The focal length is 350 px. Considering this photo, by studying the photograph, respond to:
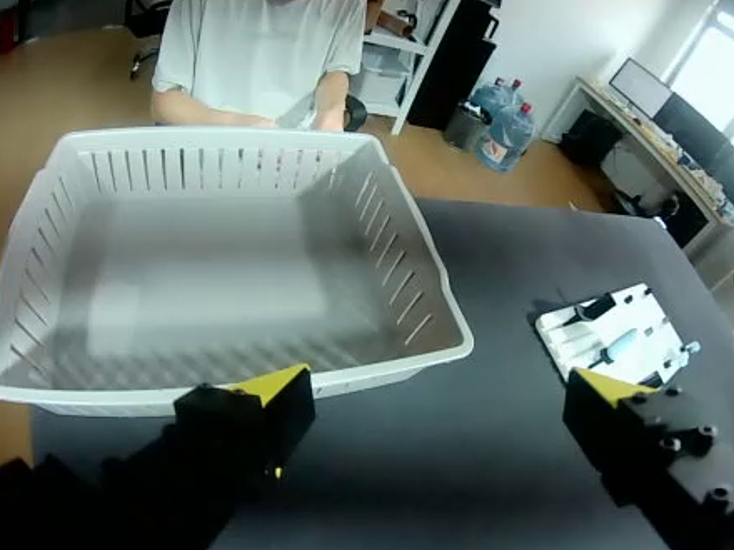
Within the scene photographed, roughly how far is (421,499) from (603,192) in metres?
3.096

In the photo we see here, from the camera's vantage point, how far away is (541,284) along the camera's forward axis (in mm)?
393

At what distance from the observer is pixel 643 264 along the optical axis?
0.511 metres

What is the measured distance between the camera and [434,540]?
0.196 m

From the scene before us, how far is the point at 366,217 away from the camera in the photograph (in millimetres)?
349

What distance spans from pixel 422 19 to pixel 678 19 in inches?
98.99

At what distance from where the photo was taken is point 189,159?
0.297 m

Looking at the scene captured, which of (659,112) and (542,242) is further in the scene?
(659,112)

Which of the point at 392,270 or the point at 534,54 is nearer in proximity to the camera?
the point at 392,270

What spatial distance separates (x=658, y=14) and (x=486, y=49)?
1955 mm

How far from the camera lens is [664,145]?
1684 millimetres

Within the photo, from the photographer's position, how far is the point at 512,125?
1.830 meters

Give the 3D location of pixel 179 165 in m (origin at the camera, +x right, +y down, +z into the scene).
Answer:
(-0.189, -0.099, 0.297)

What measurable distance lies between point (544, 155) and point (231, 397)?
9.851 feet

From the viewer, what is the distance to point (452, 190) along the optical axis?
1.775 metres

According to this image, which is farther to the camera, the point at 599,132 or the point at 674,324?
the point at 599,132

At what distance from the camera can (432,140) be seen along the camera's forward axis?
6.728 ft

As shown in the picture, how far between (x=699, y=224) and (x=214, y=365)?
2513mm

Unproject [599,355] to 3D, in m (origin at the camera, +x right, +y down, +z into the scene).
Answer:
(0.262, 0.102, 0.334)

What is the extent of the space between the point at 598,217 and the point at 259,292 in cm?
60.9

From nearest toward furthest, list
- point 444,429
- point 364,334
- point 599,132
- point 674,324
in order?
point 444,429 < point 364,334 < point 674,324 < point 599,132

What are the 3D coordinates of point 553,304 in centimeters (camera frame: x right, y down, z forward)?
(21.9, 3.9, 37.6)

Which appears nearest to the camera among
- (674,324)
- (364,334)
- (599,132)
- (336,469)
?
(336,469)
